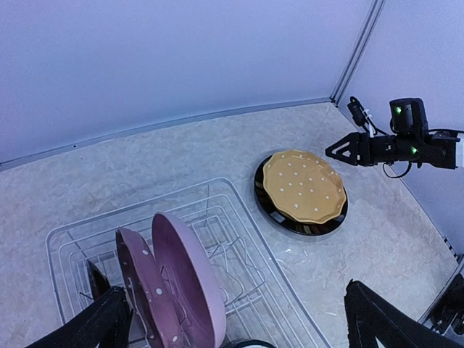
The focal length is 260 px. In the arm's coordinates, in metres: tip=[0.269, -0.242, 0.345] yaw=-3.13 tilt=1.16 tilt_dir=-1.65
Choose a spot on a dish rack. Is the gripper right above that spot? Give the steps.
Dish rack: at (264, 309)
Spot straight below the gripper: (196, 338)
Offset right in the image ~ 0.118 m
Offset up in the image ~ 0.054 m
Image right, in the arm's axes = (cos(yaw), sin(yaw)) = (cos(-3.13), sin(-3.13)) = (-1.000, -0.012)
Image up, in the arm's axes = (-sin(yaw), cos(yaw)) = (0.012, -1.000)
Move = offset right * image right + offset up * image up = 0.118 * (-1.000, -0.012) + 0.054 * (0.012, -1.000) = (-0.117, -0.055) m
Target = tip + move = (0.269, -0.242) + (-0.117, -0.055) = (0.152, -0.297) m
Length of the move = sqrt((-0.117)**2 + (-0.055)**2) = 0.129 m
Lined up (within 0.02 m)? 0.129 >= 0.02, so no
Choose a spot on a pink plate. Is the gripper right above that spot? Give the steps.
Pink plate: at (206, 315)
Spot straight below the gripper: (196, 338)
Offset right in the image ~ 0.003 m
Offset up in the image ~ 0.019 m
Image right, in the arm's axes = (cos(yaw), sin(yaw)) = (cos(-3.13), sin(-3.13)) = (-1.000, -0.012)
Image up, in the arm's axes = (-sin(yaw), cos(yaw)) = (0.012, -1.000)
Move = offset right * image right + offset up * image up = 0.003 * (-1.000, -0.012) + 0.019 * (0.012, -1.000) = (-0.003, -0.019) m
Target = tip + move = (0.269, -0.242) + (-0.003, -0.019) = (0.266, -0.261) m
Length of the move = sqrt((-0.003)**2 + (-0.019)**2) = 0.019 m
Lined up (within 0.02 m)? 0.019 < 0.02, so yes
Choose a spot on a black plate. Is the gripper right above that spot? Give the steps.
Black plate: at (301, 228)
Spot straight below the gripper: (196, 338)
Offset right in the image ~ 0.195 m
Offset up in the image ~ 0.207 m
Image right, in the arm's axes = (cos(yaw), sin(yaw)) = (cos(-3.13), sin(-3.13)) = (-1.000, -0.012)
Image up, in the arm's axes = (-sin(yaw), cos(yaw)) = (0.012, -1.000)
Move = offset right * image right + offset up * image up = 0.195 * (-1.000, -0.012) + 0.207 * (0.012, -1.000) = (-0.193, -0.209) m
Target = tip + move = (0.269, -0.242) + (-0.193, -0.209) = (0.076, -0.451) m
Length of the move = sqrt((-0.193)**2 + (-0.209)**2) = 0.284 m
Lined up (within 0.02 m)? 0.284 >= 0.02, so no
